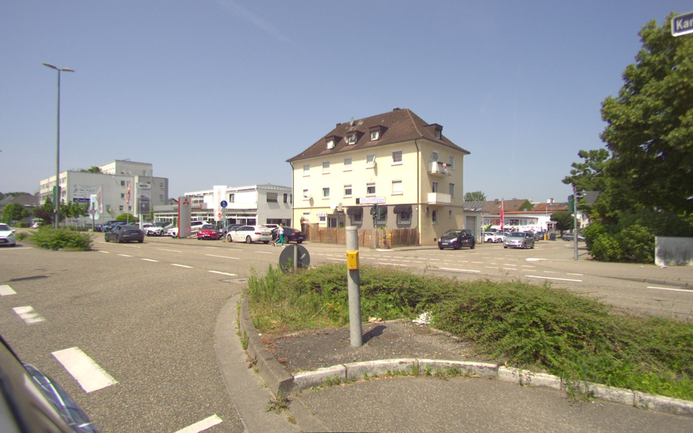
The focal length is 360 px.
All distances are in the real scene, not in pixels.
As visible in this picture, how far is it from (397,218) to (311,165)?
13.8 m

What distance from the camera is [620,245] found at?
15.2m

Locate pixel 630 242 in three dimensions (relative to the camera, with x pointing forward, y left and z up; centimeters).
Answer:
(1457, -1169, -107)

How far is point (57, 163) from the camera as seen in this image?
20.9 meters

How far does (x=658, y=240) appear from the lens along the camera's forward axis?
1348 centimetres

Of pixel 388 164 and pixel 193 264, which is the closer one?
pixel 193 264

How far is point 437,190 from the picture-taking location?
116 ft

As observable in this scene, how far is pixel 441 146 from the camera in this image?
1379 inches

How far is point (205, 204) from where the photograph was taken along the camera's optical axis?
60954 millimetres

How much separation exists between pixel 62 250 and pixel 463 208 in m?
34.8

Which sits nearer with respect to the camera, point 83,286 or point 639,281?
point 83,286

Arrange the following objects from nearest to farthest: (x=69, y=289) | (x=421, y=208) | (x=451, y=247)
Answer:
(x=69, y=289), (x=451, y=247), (x=421, y=208)

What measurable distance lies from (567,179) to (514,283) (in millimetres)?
32010

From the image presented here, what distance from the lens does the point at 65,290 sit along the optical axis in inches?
313

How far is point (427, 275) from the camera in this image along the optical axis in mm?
11973

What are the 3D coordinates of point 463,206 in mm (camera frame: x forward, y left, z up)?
(39445, -13377, 969)

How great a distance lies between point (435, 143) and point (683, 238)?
72.8 ft

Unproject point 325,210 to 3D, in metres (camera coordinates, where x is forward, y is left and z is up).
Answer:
(41.34, 1.77, 0.53)

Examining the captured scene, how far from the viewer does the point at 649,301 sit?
7988 millimetres

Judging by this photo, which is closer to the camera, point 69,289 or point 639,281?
point 69,289

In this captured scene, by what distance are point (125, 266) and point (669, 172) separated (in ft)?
74.5

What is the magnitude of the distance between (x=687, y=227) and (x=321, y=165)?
32846 millimetres

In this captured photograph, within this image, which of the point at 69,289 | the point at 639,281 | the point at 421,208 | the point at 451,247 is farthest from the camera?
the point at 421,208
